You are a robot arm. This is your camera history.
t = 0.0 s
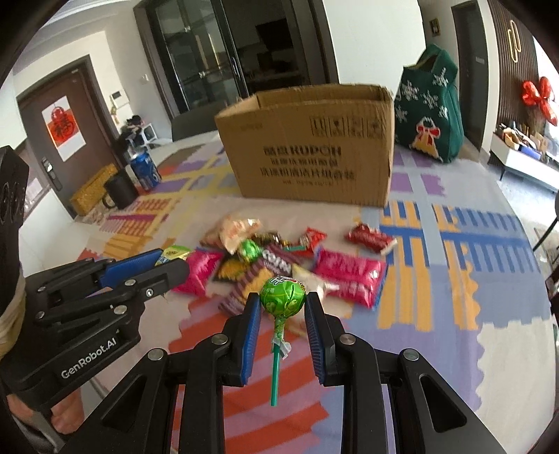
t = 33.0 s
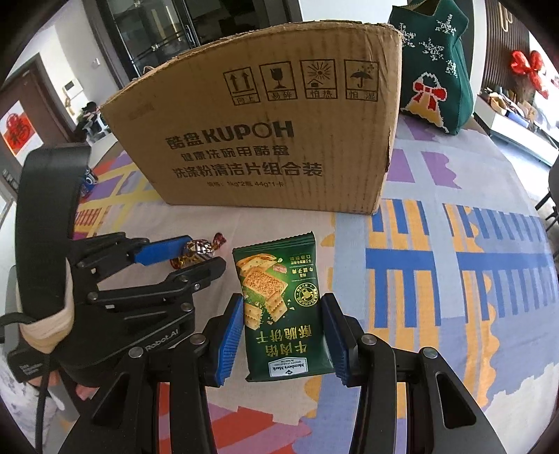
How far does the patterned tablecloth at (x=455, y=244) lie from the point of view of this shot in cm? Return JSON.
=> {"answer_cm": 14.7}
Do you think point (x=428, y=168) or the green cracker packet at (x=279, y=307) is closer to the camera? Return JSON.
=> {"answer": "green cracker packet at (x=279, y=307)"}
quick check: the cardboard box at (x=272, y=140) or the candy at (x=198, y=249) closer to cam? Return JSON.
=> {"answer": "cardboard box"}
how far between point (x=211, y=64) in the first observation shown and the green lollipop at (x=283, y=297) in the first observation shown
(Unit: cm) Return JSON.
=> {"answer_cm": 196.8}
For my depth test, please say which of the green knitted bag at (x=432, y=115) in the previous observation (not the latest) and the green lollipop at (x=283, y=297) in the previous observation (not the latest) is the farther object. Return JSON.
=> {"answer": "green knitted bag"}
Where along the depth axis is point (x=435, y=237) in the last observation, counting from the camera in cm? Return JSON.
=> {"answer_cm": 15.5}
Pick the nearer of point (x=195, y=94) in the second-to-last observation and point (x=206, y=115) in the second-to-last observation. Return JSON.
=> {"answer": "point (x=206, y=115) in the second-to-last observation"}
